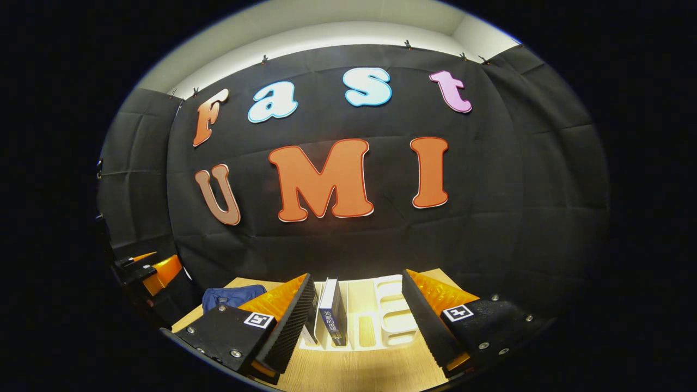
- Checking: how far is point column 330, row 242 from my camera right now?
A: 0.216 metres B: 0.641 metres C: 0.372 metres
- B
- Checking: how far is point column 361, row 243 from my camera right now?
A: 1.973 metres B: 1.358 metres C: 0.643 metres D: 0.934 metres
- C
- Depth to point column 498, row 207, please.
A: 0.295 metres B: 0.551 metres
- B
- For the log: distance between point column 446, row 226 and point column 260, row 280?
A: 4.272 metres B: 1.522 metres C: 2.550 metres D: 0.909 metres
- D
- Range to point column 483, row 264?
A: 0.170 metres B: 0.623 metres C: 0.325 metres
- B
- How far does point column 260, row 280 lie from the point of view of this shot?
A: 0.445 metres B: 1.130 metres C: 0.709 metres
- C
